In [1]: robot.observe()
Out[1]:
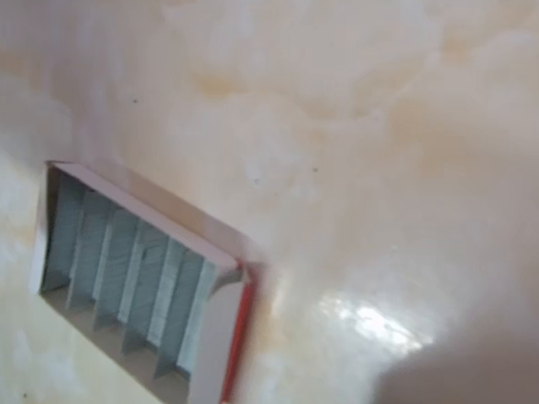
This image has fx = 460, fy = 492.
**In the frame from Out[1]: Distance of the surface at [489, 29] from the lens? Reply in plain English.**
The estimated depth of the surface at [489, 29] from the camera is 78mm.

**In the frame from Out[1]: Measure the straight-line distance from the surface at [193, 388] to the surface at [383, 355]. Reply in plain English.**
Measured in 3D, the distance from the surface at [193, 388] to the surface at [383, 355] is 50mm.

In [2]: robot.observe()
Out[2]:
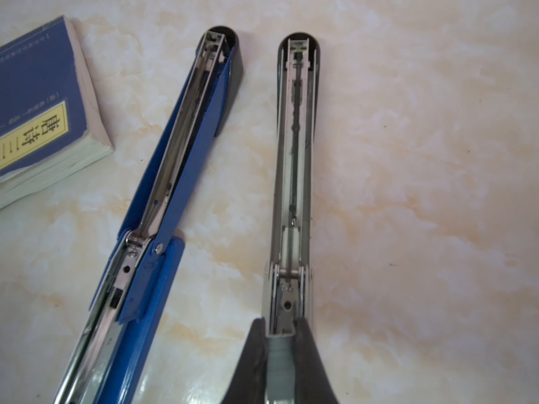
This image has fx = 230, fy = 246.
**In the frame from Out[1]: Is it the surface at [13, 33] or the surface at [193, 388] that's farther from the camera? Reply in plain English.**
Looking at the surface at [13, 33] and the surface at [193, 388], the one further back is the surface at [13, 33].

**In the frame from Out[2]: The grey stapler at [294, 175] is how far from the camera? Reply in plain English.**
The camera sees the grey stapler at [294, 175] at a depth of 134mm.

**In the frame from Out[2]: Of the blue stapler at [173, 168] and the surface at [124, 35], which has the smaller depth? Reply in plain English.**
Of the blue stapler at [173, 168] and the surface at [124, 35], the shallower in depth is the blue stapler at [173, 168].

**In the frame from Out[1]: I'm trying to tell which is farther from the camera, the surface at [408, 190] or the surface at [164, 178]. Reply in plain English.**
Comparing the surface at [408, 190] with the surface at [164, 178], the object at greater depth is the surface at [164, 178].

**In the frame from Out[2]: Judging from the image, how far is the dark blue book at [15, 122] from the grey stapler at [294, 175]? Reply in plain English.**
Between the dark blue book at [15, 122] and the grey stapler at [294, 175], the distance is 213mm.

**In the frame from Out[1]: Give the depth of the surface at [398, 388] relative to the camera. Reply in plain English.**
The scene depth at the surface at [398, 388] is 97mm.

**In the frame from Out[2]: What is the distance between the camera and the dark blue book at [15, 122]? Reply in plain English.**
The distance from the camera to the dark blue book at [15, 122] comes out to 177mm.

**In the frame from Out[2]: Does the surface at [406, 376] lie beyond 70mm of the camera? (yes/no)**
Yes

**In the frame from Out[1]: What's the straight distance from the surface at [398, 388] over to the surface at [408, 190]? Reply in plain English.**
The surface at [398, 388] and the surface at [408, 190] are 40mm apart.

